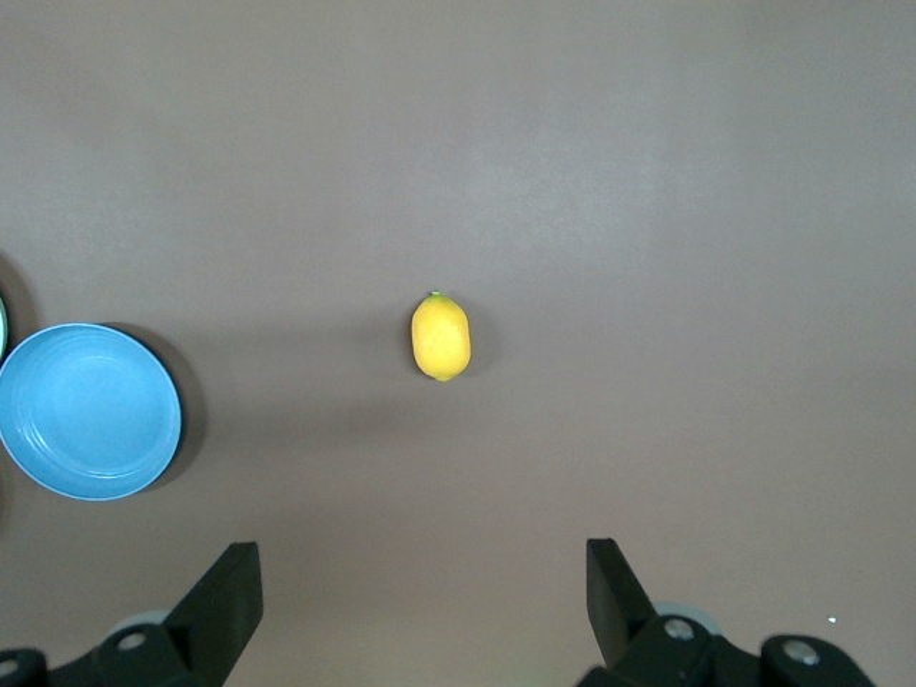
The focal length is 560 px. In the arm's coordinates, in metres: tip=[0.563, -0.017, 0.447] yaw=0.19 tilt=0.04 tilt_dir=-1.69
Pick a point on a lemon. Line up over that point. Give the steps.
Lemon: at (440, 329)
Spot straight below the gripper: (450, 347)
Error right in the picture ≈ -0.011 m
Error up in the picture ≈ 0.017 m
Picture right, in the arm's axes = (cos(yaw), sin(yaw)) = (cos(0.19), sin(0.19)) = (0.982, 0.189)
Picture up, in the arm's axes = (-sin(yaw), cos(yaw)) = (-0.189, 0.982)
Move = error right × picture right + error up × picture up = -0.011 × (0.982, 0.189) + 0.017 × (-0.189, 0.982) = (-0.014, 0.015) m
Target = tip + move = (0.563, -0.017) + (-0.014, 0.015) = (0.549, -0.002) m
Length of the move = √((-0.014)² + 0.015²) = 0.021 m
Lined up before moving (within 0.02 m)? 0.021 ≥ 0.02, so no
